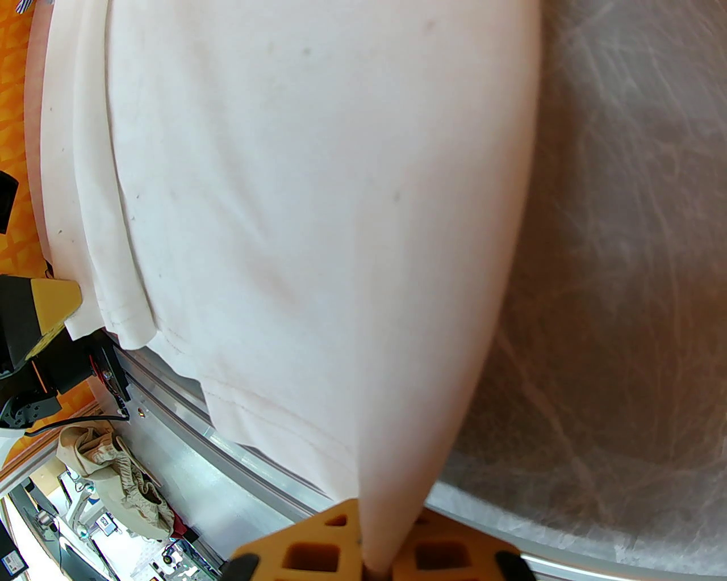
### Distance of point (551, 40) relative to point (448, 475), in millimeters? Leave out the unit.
104

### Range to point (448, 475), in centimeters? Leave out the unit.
9.6

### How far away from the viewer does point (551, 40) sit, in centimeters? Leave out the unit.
4.2

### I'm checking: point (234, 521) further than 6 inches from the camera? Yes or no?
yes

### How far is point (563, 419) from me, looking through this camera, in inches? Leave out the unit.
2.7

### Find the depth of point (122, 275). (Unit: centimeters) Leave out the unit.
14.9

